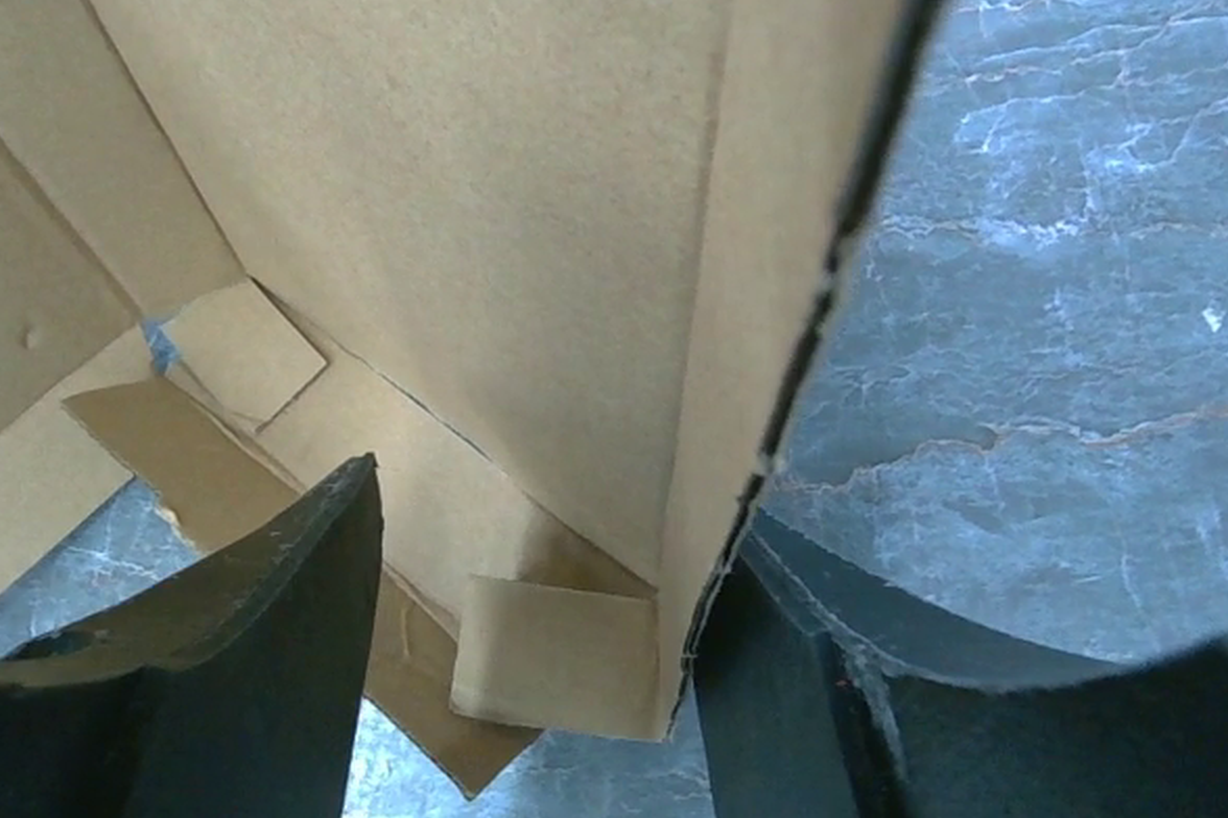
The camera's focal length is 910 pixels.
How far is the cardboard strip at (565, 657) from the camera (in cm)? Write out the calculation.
Physical size ≈ 2.2 cm
Edge pixels: (556, 727), (574, 590)
Apparent size = √((574 − 556)² + (727 − 590)²) = 138 px
Depth = focal length × physical size ÷ apparent size = 910 × 2.2 ÷ 138 = 14.5 cm
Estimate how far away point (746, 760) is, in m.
0.099
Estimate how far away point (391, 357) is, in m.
0.192
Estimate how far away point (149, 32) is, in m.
0.147
